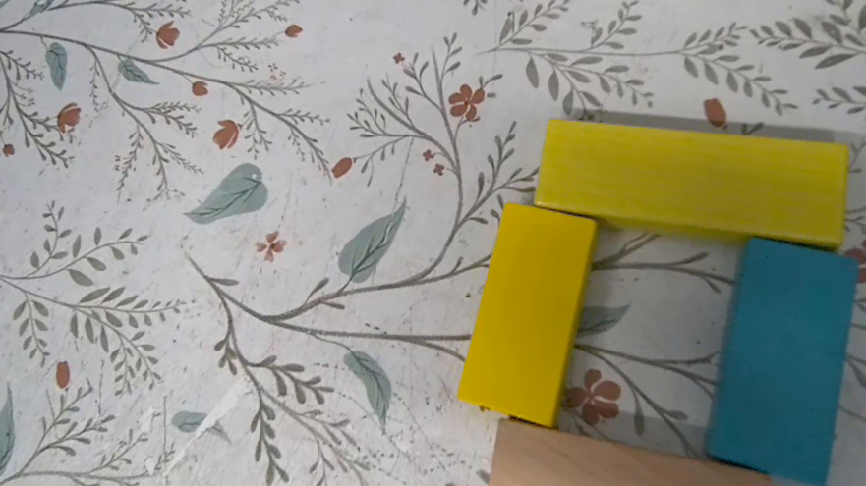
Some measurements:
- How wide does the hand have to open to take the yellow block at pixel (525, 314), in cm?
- around 3.0 centimetres
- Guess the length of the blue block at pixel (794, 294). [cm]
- around 6.0 centimetres
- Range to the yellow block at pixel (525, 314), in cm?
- around 20.3 centimetres
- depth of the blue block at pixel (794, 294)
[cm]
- around 18.8 centimetres
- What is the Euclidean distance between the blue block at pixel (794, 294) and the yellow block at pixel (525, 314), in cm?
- around 7.7 centimetres
